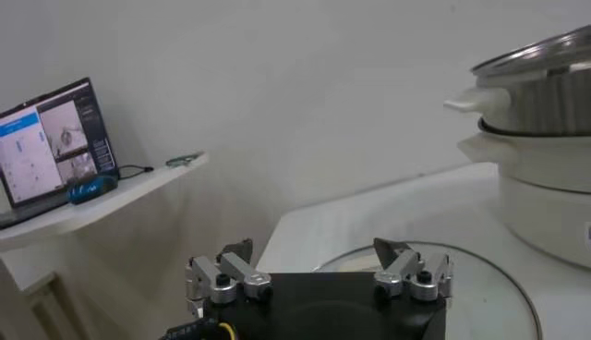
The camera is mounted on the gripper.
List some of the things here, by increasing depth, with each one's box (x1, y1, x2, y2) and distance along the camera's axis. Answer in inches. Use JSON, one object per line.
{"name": "white electric steamer pot", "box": [445, 26, 591, 267], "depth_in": 11.3}
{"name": "round glass lid", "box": [316, 242, 542, 340], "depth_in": 12.0}
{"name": "blue computer mouse", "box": [66, 175, 118, 204], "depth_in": 19.6}
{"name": "laptop", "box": [0, 78, 119, 229], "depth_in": 30.3}

